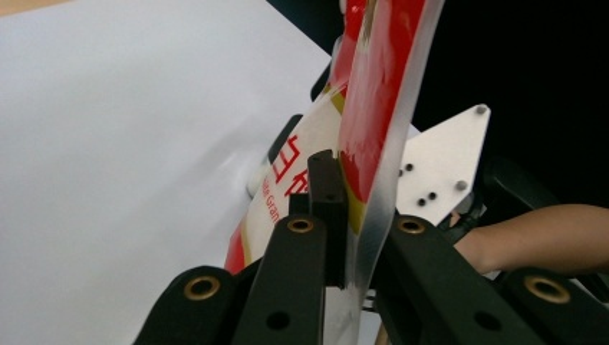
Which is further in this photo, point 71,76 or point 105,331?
point 71,76

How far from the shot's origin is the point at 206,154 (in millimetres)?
343

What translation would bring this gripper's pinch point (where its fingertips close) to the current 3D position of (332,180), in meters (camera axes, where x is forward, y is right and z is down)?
(-0.017, -0.001, 0.000)

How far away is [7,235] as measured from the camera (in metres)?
0.230

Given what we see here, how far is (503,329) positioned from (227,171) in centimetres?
32.0

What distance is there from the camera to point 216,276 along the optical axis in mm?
61

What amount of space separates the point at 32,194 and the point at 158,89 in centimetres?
16.3

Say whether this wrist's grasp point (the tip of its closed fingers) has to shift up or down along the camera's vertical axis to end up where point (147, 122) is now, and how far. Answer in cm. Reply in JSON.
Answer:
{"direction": "up", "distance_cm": 5.5}

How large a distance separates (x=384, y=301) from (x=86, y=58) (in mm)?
393

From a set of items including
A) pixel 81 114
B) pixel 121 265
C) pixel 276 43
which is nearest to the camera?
pixel 121 265

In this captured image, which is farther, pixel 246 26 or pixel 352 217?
pixel 246 26

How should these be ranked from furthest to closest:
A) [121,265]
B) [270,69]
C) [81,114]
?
[270,69] → [81,114] → [121,265]

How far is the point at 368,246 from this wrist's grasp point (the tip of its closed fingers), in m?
0.040

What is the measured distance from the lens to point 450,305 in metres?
0.052

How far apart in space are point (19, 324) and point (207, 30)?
1.263 feet

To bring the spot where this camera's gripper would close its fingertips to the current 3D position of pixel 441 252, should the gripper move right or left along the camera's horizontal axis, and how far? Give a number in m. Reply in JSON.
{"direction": "right", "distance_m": 0.019}

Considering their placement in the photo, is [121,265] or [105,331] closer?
[105,331]

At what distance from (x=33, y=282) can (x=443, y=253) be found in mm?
282

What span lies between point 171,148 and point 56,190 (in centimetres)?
10.4

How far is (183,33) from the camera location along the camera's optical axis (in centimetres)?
41.6

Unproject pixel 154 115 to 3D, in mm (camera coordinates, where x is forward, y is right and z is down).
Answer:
(337, -163, -62)

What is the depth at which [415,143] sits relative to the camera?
0.625 feet

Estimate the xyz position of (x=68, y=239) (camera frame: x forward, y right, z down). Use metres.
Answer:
(0.246, -0.188, 0.053)

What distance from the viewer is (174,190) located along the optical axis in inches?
12.08

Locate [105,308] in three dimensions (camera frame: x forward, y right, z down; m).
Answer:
(0.236, -0.152, 0.104)

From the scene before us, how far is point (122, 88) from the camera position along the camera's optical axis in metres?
0.335

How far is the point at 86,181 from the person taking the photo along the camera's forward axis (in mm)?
273
